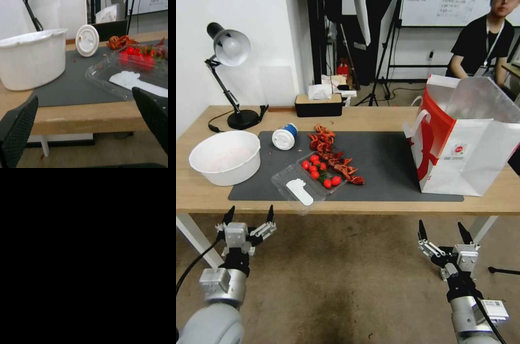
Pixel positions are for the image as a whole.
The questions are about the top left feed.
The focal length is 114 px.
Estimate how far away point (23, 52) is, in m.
0.236
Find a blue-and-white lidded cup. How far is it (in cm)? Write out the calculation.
Pixel: (87, 41)
Edges: (75, 40), (99, 40)
Size in pixels = 99 - 75 = 24 px
Actual size: about 8.8 cm
Depth = focal length * actual size / size in pixels = 114 * 8.8 / 24 = 41.8 cm
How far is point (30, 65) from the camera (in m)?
0.254
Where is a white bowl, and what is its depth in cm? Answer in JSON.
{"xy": [28, 58], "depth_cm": 24.5}
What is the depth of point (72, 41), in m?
0.771
